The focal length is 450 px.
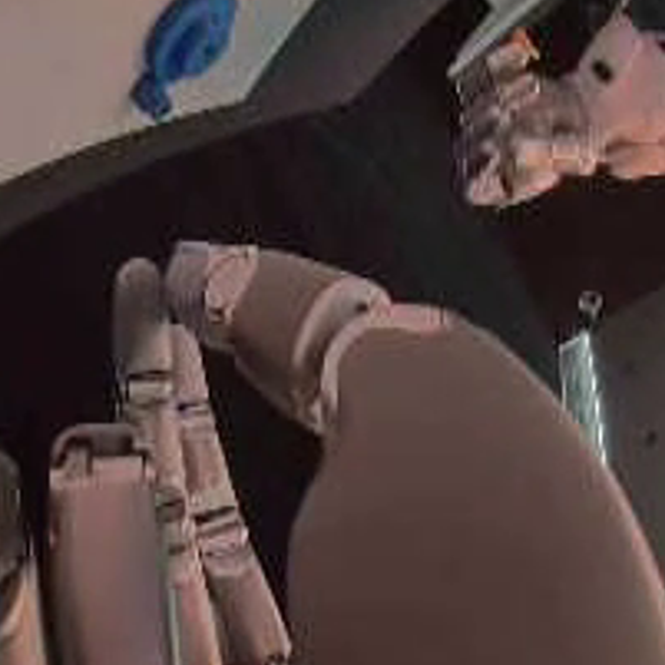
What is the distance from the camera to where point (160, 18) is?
0.692 feet

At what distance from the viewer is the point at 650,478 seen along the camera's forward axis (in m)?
1.848

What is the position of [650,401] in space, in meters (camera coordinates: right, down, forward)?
(1.736, 0.239, 2.093)

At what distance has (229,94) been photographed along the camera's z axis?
36.2 cm

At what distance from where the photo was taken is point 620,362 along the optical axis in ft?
7.947

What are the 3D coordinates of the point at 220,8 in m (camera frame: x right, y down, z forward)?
(-0.060, -0.148, 0.227)

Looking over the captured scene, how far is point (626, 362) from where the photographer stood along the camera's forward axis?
7.789 ft

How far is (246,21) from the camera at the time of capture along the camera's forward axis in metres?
0.286

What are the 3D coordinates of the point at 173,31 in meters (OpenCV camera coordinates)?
(-0.082, -0.133, 0.216)

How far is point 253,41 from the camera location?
1.041ft

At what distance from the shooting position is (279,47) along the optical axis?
1.212ft

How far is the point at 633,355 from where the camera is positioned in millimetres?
2359
